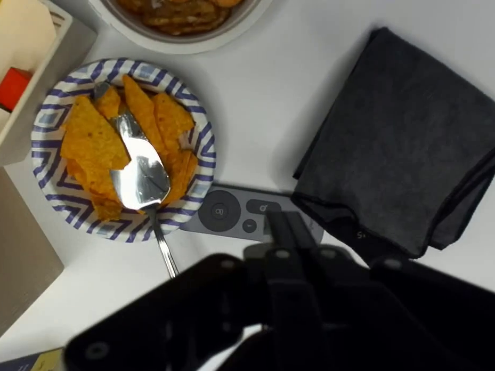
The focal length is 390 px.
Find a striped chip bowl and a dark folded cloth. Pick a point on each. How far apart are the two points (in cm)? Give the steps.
Striped chip bowl: pixel (203, 154), depth ≈ 31.9 cm
Dark folded cloth: pixel (404, 138), depth ≈ 33.5 cm
Gap in the image plane ≈ 17.3 cm
Depth gap = 33.5 − 31.9 = 1.6 cm
Total distance = √(gap in the image plane² + depth gap²) = √(17.3² + 1.6²) = 17.4 cm
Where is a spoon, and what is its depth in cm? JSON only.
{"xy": [143, 176], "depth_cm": 33.0}
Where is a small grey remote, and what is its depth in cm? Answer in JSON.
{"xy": [219, 211], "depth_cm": 35.7}
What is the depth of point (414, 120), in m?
0.332
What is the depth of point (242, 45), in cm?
33.2
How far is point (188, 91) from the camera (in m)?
0.309
